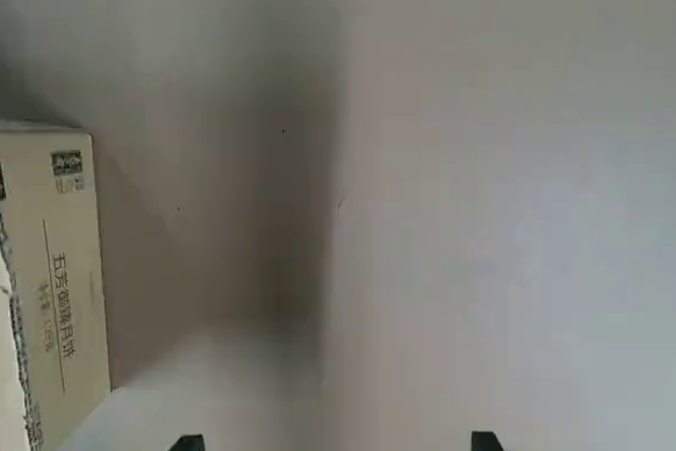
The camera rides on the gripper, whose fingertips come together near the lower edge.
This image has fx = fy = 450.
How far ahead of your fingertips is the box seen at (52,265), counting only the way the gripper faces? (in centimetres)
The remaining forward travel before the fingers are even with the box seen at (52,265) is 29.8 centimetres.
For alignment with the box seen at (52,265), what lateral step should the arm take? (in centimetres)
Measured left/right from the fingertips, the box seen at (52,265) sits 30.9 centimetres to the left.
